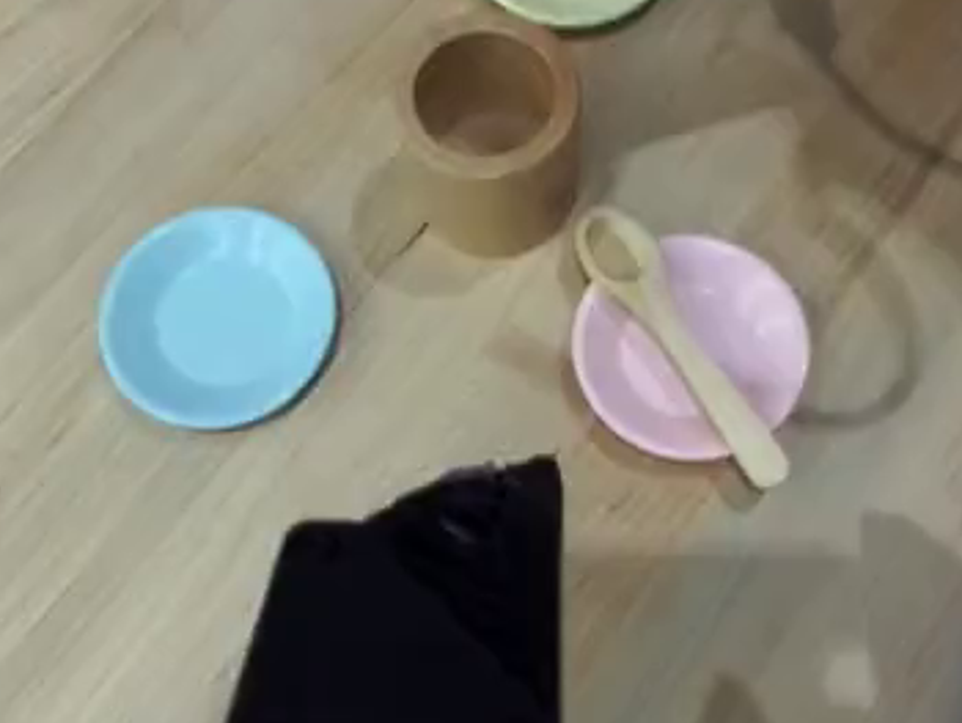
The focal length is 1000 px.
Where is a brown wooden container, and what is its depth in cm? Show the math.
Position in the image: (490, 83)
Edge pixels: (489, 15), (489, 254)
Apparent size = 254 - 15 = 239 px
Actual size ~ 7.6 cm
Distance from the camera = focal length * actual size / apparent size = 1000 * 7.6 / 239 = 31.8 cm
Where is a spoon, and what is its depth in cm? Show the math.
Position in the image: (617, 246)
Edge pixels: (587, 212), (787, 467)
Apparent size = sqrt((787 - 587)**2 + (467 - 212)**2) = 324 px
Actual size ~ 10.9 cm
Distance from the camera = focal length * actual size / apparent size = 1000 * 10.9 / 324 = 33.6 cm
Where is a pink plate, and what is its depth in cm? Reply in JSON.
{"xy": [740, 309], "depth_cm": 34.2}
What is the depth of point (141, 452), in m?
0.335
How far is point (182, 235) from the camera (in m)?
0.345
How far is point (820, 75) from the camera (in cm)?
37.3
